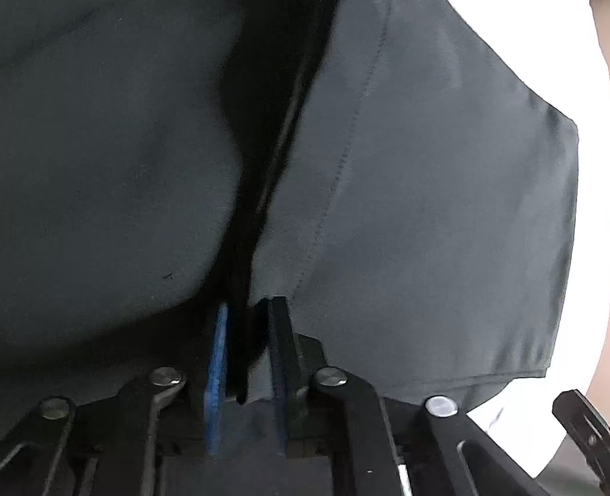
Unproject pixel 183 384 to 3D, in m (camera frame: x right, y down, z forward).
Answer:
(-0.028, 0.034, 0.079)

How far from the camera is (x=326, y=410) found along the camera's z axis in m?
0.080

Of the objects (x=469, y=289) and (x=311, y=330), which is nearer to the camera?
(x=311, y=330)

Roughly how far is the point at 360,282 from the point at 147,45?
0.390 feet

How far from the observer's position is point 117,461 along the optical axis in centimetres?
5.2

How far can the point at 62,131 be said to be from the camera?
0.085 m

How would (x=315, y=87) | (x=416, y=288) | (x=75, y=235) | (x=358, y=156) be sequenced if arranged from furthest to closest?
(x=416, y=288) > (x=358, y=156) > (x=315, y=87) > (x=75, y=235)

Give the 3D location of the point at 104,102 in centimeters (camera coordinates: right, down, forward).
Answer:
(-6.1, -4.5, 9.1)

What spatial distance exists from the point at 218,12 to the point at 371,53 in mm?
61

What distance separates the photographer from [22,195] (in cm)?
8.1

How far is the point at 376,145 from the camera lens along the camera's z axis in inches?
5.55

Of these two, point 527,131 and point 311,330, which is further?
point 527,131

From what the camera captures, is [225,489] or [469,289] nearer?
[225,489]

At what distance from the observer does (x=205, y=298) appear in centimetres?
11.7

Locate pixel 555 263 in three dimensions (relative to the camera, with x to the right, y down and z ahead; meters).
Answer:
(0.221, 0.019, 0.261)

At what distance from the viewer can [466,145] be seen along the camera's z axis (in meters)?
0.174

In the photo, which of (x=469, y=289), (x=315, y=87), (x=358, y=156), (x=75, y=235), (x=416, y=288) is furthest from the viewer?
(x=469, y=289)

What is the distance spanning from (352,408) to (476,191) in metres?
0.153

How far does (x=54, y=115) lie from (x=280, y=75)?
7.9cm

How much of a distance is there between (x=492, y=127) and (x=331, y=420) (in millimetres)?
188

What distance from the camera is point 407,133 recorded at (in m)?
0.150

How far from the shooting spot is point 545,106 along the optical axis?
228mm

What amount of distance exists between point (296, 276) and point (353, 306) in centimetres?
3.4
